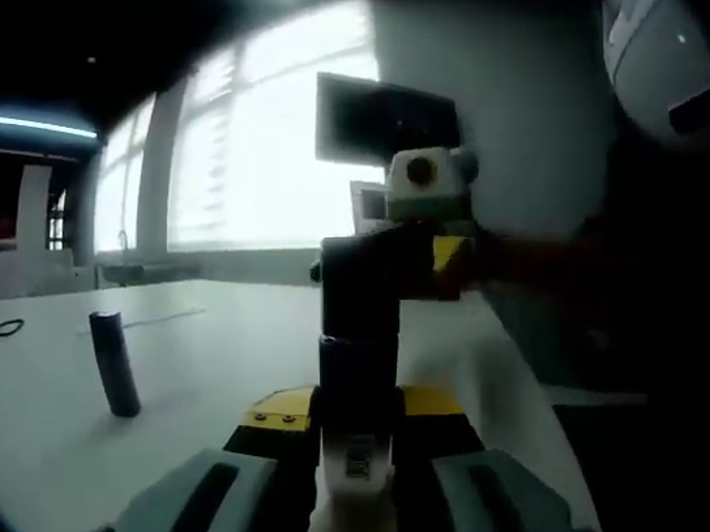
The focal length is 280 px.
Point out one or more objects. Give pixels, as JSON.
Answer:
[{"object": "white table", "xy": [34, 410]}]

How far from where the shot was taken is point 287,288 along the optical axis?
90.4 centimetres

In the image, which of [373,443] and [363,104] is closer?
[373,443]

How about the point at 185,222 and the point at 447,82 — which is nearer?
the point at 447,82

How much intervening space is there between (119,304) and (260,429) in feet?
2.38

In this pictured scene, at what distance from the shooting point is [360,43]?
1304 millimetres

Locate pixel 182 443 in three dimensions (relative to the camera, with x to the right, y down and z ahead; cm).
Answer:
(-10.8, 11.3, 12.3)

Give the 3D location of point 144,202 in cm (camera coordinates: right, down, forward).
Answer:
(-196.8, -61.1, 200.9)

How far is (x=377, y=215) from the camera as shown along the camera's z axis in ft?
3.37

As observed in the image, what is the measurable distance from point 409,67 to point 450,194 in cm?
141.1

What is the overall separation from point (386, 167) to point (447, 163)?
0.80 meters

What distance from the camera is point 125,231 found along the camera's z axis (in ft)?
7.00

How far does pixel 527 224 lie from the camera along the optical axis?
1.03 m

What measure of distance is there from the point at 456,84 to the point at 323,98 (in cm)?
73.0

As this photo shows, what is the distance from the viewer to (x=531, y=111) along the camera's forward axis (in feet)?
3.19

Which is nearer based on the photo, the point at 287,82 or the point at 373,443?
the point at 373,443

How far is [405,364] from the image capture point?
0.930 feet

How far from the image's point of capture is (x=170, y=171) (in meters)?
1.87
